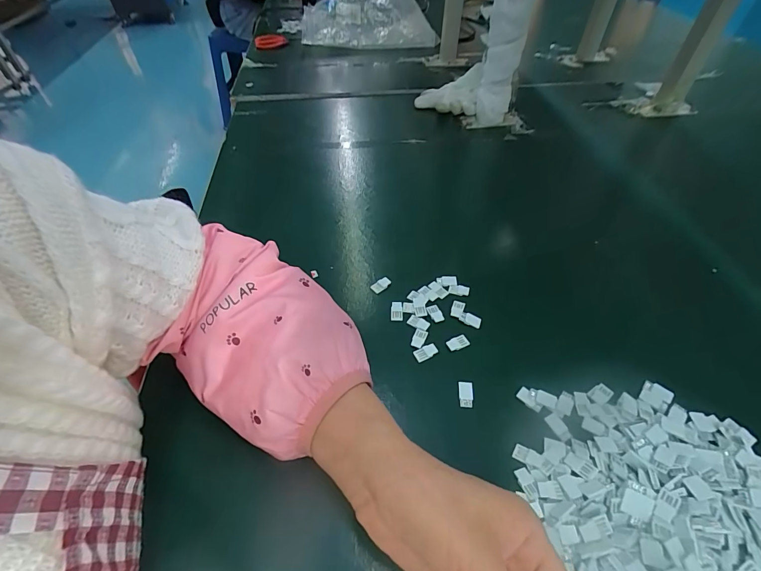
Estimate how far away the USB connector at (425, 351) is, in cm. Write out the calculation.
Edges: (415, 358), (436, 347)
Real span ≈ 2.2 cm
Span in the image = √((436 − 415)² + (358 − 347)²) = 24 px
Focal length ≈ 370 px
Distance from the camera = focal length × real span ÷ span in the image = 370 × 2.2 ÷ 24 = 33.9 cm
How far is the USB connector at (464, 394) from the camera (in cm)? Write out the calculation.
Edges: (465, 381), (466, 408)
Real span ≈ 2.2 cm
Span in the image = √((466 − 465)² + (408 − 381)²) = 27 px
Distance from the camera = focal length × real span ÷ span in the image = 370 × 2.2 ÷ 27 = 30.1 cm
